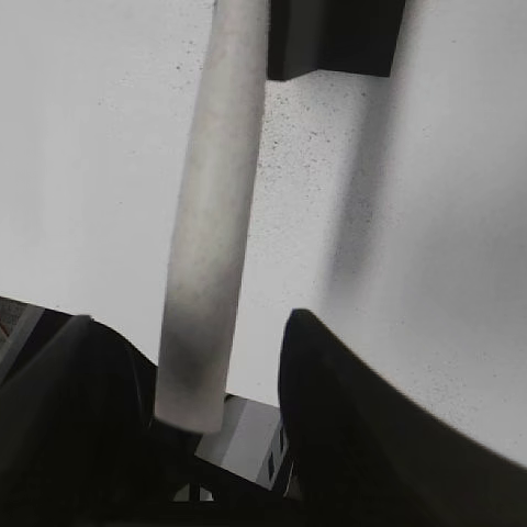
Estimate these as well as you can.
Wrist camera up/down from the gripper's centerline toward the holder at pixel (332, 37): Up
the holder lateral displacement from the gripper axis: Right by 6cm
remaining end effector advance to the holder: 15cm
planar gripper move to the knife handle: Right by 1cm, up by 3cm
